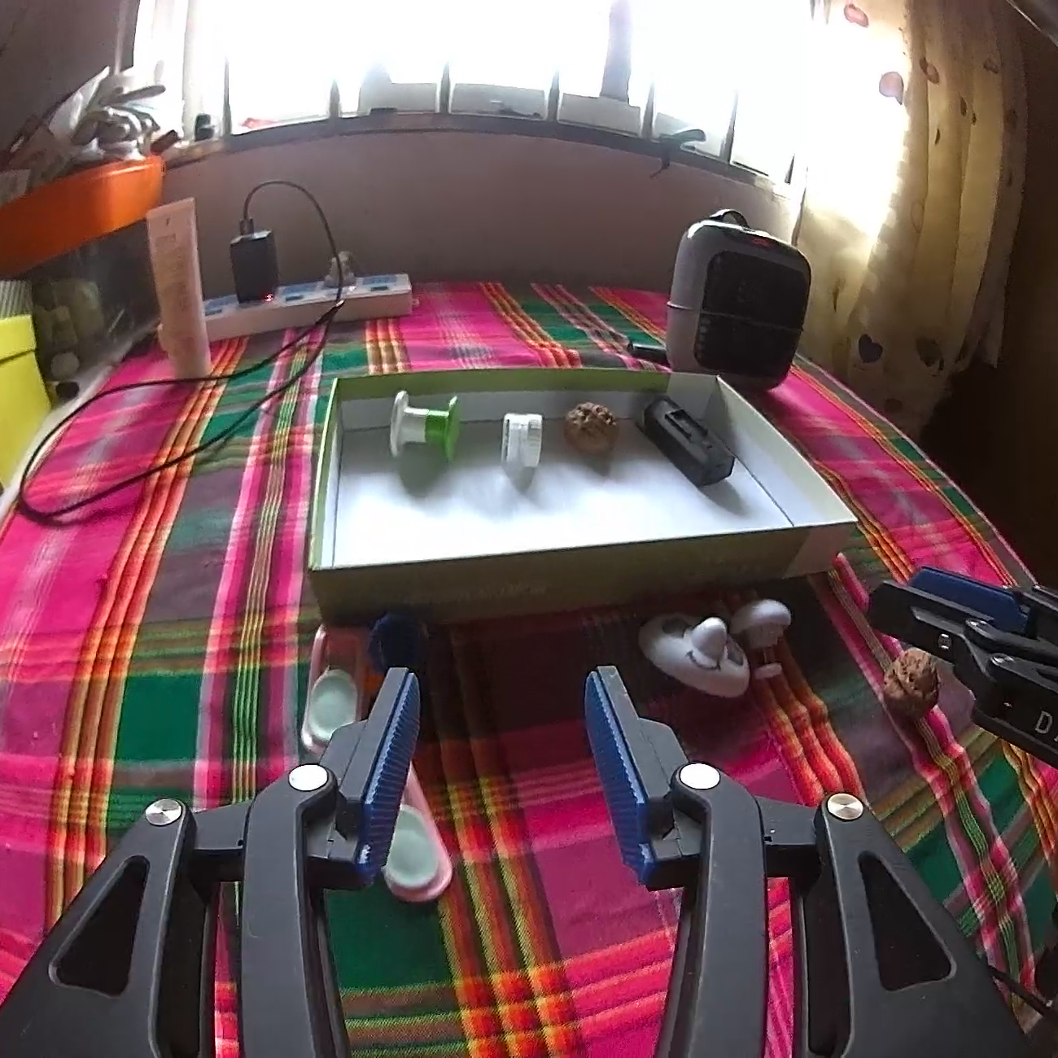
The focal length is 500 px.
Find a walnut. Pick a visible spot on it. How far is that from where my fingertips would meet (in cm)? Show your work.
Where the fingertips would meet: at (500, 684), depth ~ 13.1 cm
Walnut: at (589, 424), depth ~ 26.1 cm
Ahead = object depth - fingertip depth = 26.1 - 13.1 = 13.0 cm
Right of the fingertips ~ 4.8 cm
Down from the fingertips ~ -10.4 cm
Straight-line distance = sqrt(ahead**2 + right**2 + down**2) = sqrt(13.0**2 + 4.8**2 + (-10.4)**2) = 17.3 cm
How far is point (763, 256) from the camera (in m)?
0.289
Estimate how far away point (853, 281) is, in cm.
58.8
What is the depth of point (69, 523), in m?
0.209
